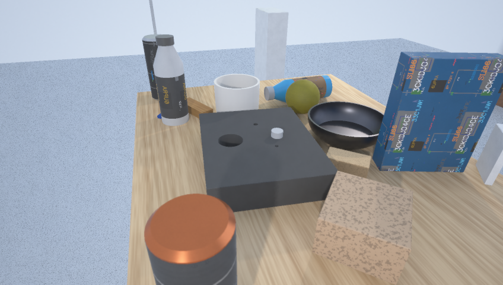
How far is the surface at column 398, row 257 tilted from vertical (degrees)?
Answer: 0 deg
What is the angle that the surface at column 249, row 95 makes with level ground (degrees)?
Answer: 89 deg
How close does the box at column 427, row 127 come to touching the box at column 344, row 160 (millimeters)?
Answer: 14 mm
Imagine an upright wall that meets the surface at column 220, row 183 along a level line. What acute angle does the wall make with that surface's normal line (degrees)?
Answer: 0 deg
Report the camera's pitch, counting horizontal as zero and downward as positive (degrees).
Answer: 31 deg
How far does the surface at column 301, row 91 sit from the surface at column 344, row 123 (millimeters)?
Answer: 102 mm
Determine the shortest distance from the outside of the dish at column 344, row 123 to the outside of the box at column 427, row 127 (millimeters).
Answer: 5 mm
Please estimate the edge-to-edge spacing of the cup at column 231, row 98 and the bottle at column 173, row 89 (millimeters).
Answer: 53 mm
